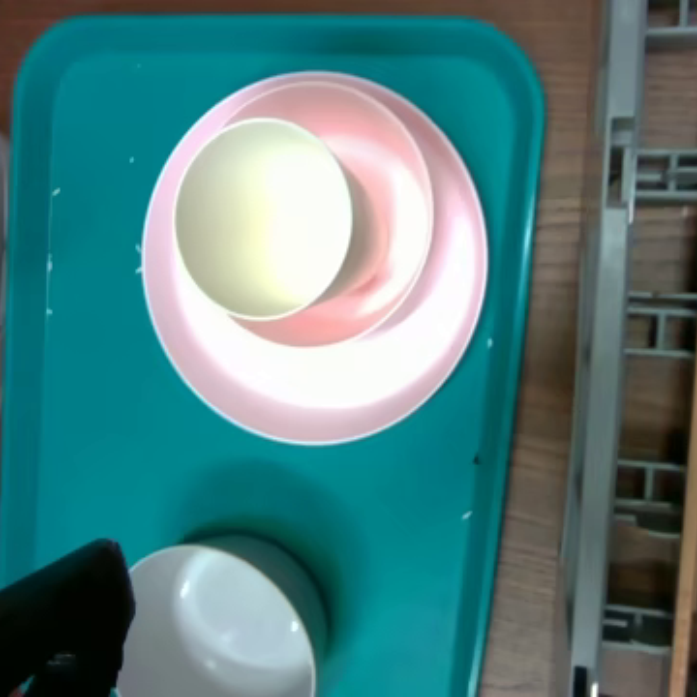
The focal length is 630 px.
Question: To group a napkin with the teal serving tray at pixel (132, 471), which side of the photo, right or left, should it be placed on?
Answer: Left

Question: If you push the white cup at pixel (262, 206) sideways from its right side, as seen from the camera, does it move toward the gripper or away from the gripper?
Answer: Away from the gripper

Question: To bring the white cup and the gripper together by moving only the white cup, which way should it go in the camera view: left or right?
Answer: Right

